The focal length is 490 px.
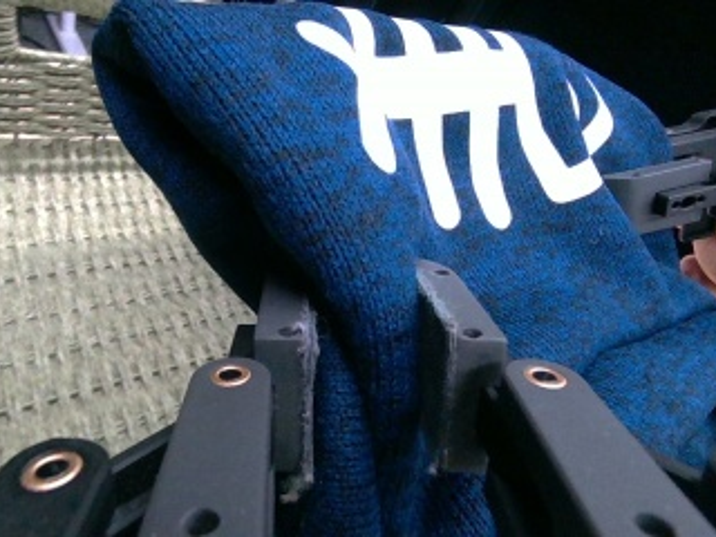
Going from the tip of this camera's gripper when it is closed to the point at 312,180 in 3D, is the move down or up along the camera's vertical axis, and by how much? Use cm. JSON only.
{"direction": "up", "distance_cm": 2.3}

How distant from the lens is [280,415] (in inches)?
2.98

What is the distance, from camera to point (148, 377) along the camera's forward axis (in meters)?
0.26

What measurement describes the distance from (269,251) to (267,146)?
0.03m

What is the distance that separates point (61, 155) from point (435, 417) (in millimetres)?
343

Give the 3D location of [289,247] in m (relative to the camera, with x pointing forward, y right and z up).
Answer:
(0.086, -0.012, 0.004)

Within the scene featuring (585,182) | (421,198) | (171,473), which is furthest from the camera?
(585,182)

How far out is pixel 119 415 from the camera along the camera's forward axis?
23.7cm

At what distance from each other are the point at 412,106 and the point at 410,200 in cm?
3.6

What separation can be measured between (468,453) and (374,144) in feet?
0.20

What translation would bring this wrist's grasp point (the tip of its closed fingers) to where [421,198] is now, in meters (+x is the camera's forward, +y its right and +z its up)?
(0.004, 0.015, 0.024)

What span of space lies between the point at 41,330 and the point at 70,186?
0.368 ft

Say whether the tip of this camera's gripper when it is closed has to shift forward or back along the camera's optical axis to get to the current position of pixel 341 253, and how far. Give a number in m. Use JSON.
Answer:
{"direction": "back", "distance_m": 0.029}

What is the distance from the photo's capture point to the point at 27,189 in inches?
11.54

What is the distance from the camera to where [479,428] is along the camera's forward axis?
0.08m

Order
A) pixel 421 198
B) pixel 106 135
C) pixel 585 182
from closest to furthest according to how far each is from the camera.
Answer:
pixel 421 198, pixel 585 182, pixel 106 135

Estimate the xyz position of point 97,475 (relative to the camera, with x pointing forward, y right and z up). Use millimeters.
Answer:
(53, -30, -24)

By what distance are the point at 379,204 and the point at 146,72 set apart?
0.154ft

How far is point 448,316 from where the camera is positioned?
0.263 feet

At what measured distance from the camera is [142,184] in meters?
0.34

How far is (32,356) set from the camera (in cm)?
23.5

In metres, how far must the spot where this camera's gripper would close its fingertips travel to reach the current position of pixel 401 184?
0.03

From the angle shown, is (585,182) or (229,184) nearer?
(229,184)

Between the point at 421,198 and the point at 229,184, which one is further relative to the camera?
the point at 421,198

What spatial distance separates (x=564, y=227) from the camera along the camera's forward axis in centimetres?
15.6

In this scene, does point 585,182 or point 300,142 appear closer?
point 300,142

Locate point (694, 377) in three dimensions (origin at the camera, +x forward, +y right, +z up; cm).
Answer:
(15.3, 10.0, -3.2)
